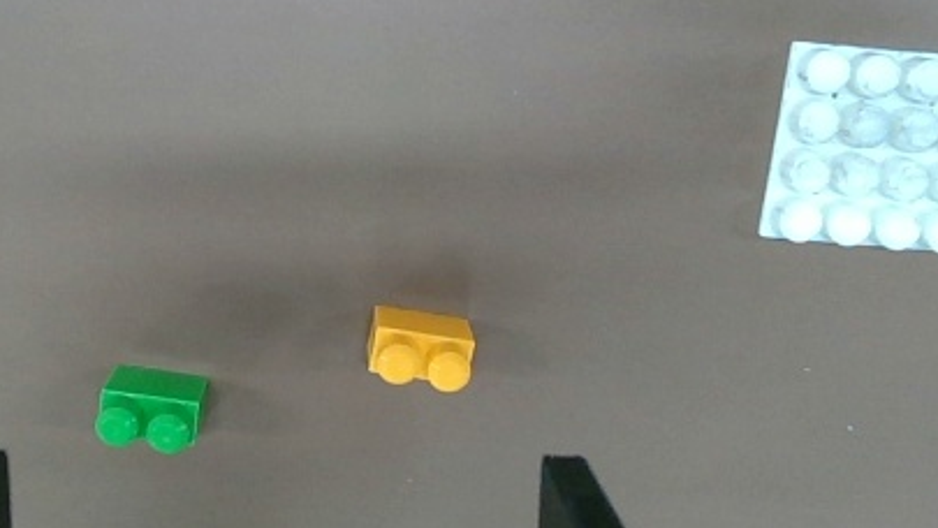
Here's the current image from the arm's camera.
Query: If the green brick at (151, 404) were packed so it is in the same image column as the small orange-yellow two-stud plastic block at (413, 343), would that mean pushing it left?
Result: no
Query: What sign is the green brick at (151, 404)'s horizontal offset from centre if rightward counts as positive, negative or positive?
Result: negative
